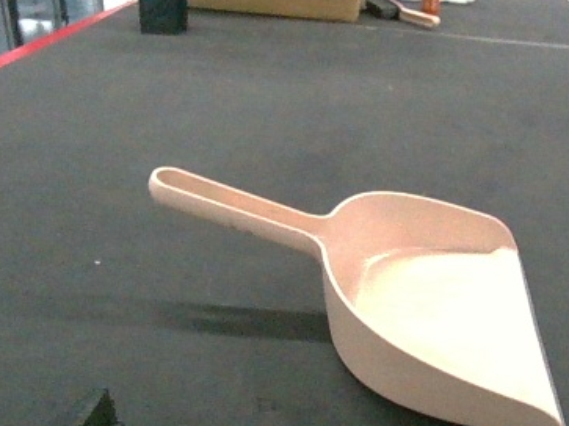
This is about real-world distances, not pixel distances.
The point at [290, 75] and the point at [525, 259]: distance? Tell me briefly. -> Around 692mm.
What is the distance between the camera and the point at [163, 50]? Tell me briefly. -> I'd say 1297mm.
Where along the depth axis is the point at [406, 77], counting from the camera? Tell me briefly. -> Roughly 1140mm.
How far from the camera would you say the point at [541, 118] is? Tell me briefly. -> The point at [541, 118] sits about 928mm away.
The point at [406, 77] from the point at [163, 50], distance? Tell me briefly. -> Approximately 487mm.
Which of the point at [71, 111] and the point at [525, 259] is the camera farther from? Tell me briefly. -> That would be the point at [71, 111].
What's the distance to the point at [290, 75] from the camera position? Tell me briefly. -> That's 1144mm.
Need depth of the point at [234, 212] from the camera. Tell me briefly. -> That's 420mm.
